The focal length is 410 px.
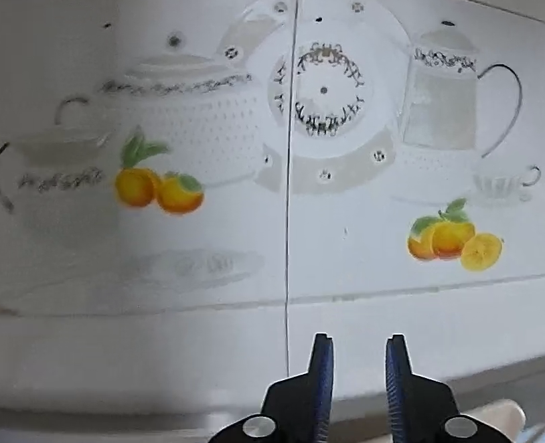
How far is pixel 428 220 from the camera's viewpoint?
0.32 metres

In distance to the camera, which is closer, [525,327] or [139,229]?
[139,229]

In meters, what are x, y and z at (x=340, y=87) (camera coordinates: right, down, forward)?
(0.045, -0.095, 0.279)

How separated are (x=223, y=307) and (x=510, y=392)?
323 mm

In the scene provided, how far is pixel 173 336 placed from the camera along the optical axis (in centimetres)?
32.2

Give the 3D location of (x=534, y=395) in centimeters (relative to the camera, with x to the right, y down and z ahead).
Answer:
(29.8, 20.5, 37.8)

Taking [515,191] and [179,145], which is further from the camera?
[515,191]

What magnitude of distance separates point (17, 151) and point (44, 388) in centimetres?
21.2

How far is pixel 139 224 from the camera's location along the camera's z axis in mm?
292

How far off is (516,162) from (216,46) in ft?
0.86

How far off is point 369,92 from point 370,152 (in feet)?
0.15

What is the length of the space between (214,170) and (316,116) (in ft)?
0.26

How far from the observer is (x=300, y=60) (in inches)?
10.62

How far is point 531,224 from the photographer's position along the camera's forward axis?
1.090 feet

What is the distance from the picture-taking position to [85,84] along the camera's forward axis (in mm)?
256

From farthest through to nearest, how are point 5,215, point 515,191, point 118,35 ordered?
1. point 515,191
2. point 5,215
3. point 118,35

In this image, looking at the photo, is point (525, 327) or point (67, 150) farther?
point (525, 327)

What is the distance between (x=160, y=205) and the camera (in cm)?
28.9

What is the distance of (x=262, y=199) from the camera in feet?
0.97

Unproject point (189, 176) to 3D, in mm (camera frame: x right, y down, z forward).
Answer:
(-59, -31, 286)

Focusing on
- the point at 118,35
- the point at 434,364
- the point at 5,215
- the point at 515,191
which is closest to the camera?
the point at 118,35

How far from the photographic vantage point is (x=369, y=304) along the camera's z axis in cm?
33.6

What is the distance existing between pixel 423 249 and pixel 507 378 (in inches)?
7.77
